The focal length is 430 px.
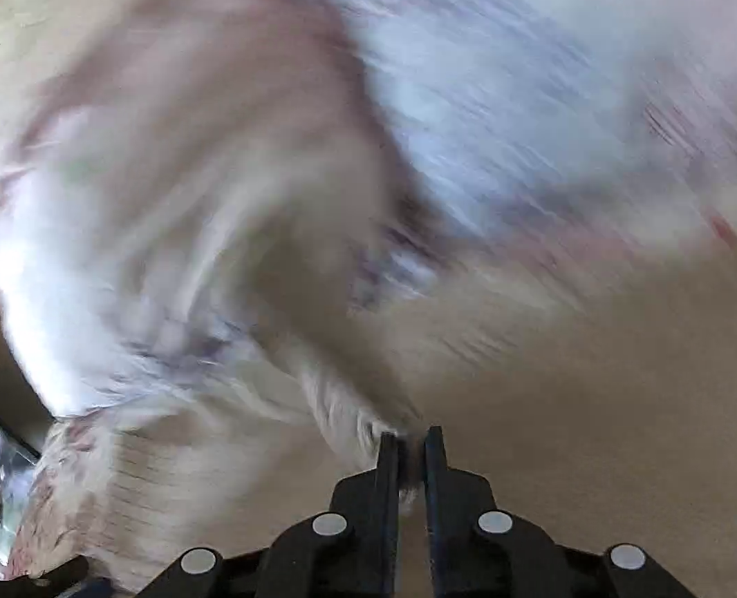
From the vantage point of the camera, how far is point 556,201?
27.8 cm

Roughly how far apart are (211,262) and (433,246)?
0.159m

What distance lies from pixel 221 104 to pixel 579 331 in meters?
0.262

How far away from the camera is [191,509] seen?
22.7 centimetres

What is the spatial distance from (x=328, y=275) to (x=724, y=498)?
0.259 m

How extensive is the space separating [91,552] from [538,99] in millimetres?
458

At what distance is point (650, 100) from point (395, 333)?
0.226 meters

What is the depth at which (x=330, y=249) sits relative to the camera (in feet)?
0.958

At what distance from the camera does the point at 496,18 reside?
0.209 m

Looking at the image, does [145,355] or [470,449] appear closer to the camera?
[470,449]

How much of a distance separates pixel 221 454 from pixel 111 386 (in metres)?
0.225

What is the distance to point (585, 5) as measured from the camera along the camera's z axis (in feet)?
0.604

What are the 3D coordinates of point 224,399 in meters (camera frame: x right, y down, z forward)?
(-0.106, 0.071, 0.291)

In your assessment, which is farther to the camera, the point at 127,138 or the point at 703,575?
the point at 127,138

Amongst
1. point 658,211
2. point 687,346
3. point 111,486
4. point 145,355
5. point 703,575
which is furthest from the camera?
point 145,355

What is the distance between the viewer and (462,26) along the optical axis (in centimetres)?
22.0

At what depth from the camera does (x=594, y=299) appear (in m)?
0.199

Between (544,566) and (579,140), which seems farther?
(579,140)

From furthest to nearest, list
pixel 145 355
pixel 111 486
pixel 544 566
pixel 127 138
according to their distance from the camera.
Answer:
pixel 145 355 > pixel 111 486 > pixel 127 138 > pixel 544 566

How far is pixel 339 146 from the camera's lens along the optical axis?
281 mm

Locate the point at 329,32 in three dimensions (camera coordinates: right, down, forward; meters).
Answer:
(-0.032, -0.192, 0.263)

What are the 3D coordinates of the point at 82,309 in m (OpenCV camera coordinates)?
(-0.254, 0.003, 0.316)

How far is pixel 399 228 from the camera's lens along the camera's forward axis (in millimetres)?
304
